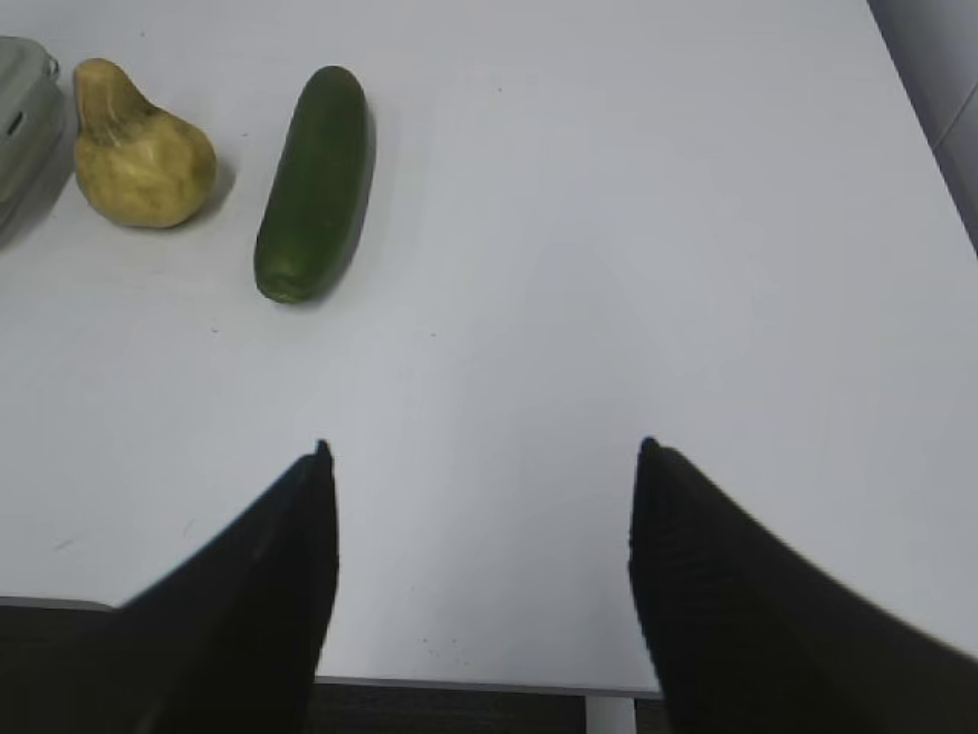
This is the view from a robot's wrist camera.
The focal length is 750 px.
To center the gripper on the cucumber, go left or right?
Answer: Left
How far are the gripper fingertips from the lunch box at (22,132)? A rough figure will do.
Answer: Approximately 0.41m
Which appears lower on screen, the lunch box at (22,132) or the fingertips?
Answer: The fingertips
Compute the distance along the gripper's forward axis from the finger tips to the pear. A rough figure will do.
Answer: Approximately 0.30m
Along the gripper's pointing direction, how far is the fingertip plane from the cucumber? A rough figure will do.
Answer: Approximately 0.30m
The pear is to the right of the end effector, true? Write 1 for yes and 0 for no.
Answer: 0
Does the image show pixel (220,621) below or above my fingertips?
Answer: Below
